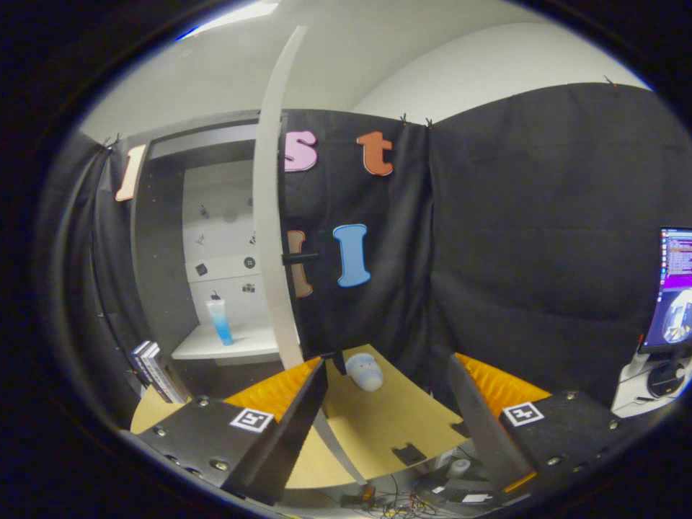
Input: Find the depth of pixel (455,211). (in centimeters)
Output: 109.6 centimeters, roughly.
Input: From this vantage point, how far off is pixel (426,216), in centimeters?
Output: 125.8 centimeters or so.
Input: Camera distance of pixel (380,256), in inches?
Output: 47.8 inches or so.
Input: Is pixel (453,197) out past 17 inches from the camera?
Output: yep
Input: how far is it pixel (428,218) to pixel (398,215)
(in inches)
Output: Straight line: 7.7 inches.
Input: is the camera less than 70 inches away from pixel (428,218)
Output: yep
